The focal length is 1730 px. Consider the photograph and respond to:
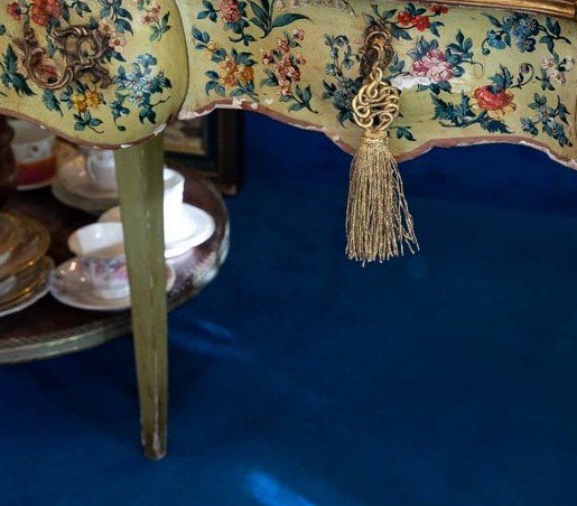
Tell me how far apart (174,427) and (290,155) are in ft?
2.78

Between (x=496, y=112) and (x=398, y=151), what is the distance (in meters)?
0.10

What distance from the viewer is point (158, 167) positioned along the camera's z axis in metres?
2.28

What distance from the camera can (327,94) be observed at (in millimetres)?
1652

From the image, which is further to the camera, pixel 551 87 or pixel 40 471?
pixel 40 471

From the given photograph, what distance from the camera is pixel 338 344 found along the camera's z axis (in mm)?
2669

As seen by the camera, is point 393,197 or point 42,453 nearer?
point 393,197

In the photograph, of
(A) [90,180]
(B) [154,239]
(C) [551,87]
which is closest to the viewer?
(C) [551,87]

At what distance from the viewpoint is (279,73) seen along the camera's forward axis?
1660mm

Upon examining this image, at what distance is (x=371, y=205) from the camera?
1.63 m

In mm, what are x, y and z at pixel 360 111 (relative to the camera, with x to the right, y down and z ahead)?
(66, -131, 1597)

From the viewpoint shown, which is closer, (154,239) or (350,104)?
(350,104)

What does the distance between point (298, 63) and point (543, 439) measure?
963 millimetres

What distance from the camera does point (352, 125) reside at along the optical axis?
1.65 metres

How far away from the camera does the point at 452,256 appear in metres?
2.90

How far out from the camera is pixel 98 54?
65.0 inches

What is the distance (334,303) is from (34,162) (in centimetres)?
52

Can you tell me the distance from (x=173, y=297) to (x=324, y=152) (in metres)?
0.77

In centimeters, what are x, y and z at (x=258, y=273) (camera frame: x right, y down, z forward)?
(-5, 3, 287)

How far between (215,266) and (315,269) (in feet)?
1.17

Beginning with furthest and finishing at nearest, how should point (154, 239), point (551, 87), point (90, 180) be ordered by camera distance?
point (90, 180)
point (154, 239)
point (551, 87)

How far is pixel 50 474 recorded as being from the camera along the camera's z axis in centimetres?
239

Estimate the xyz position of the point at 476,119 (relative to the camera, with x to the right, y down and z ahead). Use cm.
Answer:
(18, -13, 161)
